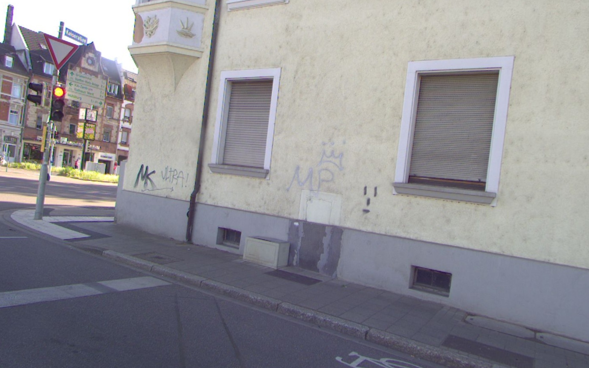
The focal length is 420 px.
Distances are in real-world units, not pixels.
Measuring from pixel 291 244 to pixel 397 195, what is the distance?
2120 millimetres

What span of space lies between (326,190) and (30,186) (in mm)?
18236

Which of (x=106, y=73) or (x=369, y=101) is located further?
(x=106, y=73)

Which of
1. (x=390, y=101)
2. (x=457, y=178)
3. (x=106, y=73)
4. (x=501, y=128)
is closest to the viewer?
(x=501, y=128)

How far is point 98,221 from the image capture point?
10705 mm

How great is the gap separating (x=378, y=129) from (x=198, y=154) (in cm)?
406

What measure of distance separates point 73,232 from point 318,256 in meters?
5.44

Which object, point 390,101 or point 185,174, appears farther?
point 185,174

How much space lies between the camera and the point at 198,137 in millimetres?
9202

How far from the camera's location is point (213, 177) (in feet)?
29.2

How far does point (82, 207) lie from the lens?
1422 centimetres

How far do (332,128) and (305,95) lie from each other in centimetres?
84

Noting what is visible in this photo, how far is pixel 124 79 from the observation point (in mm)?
68829

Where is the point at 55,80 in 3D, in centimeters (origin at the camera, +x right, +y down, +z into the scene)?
(-3235, -1343, 5718)

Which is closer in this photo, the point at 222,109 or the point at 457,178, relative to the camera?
the point at 457,178

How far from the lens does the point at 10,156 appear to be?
53.9 meters

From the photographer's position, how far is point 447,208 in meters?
6.42

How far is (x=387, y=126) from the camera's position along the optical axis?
6.98 m

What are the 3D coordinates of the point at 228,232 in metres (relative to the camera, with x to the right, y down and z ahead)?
(-1.39, 0.98, 8.87)

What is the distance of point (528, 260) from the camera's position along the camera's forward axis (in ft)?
19.0

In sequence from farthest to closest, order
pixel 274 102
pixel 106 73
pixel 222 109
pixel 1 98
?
pixel 106 73, pixel 1 98, pixel 222 109, pixel 274 102

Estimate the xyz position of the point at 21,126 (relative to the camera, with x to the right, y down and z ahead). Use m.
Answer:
(-35.19, -7.06, 54.26)

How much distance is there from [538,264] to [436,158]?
2.04 meters
